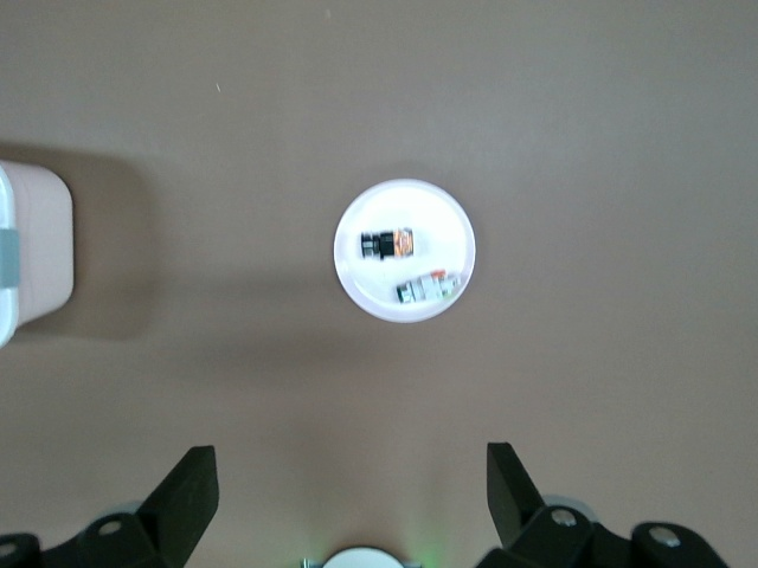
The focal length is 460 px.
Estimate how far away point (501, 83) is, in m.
0.573
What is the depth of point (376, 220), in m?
0.607
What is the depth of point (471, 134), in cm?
58.6
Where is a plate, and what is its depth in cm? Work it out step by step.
Pixel: (398, 204)
Edges: (405, 179), (405, 322)
Apparent size = 322 - 179 = 143 px
Actual size ≈ 18.9 cm
Distance from the camera = focal length * actual size / apparent size = 460 * 18.9 / 143 = 60.8 cm
